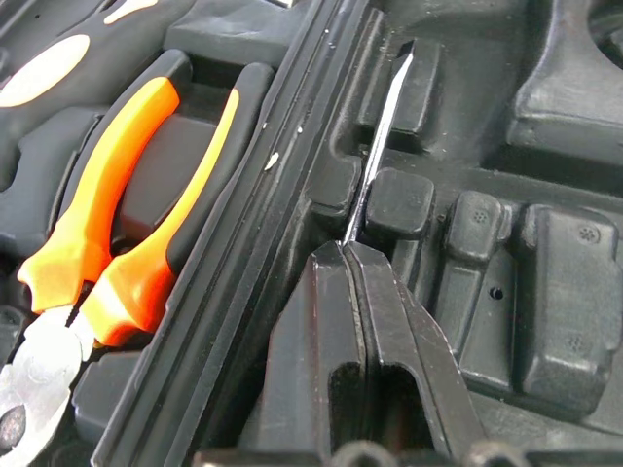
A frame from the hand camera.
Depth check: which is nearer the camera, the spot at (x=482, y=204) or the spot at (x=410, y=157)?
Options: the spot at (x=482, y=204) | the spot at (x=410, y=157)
the spot at (x=482, y=204)
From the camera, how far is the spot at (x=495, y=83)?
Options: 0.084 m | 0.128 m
0.128 m
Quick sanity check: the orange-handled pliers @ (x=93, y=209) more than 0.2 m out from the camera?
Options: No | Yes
No
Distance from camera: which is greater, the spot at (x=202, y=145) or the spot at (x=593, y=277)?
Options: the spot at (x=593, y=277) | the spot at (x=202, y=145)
the spot at (x=202, y=145)
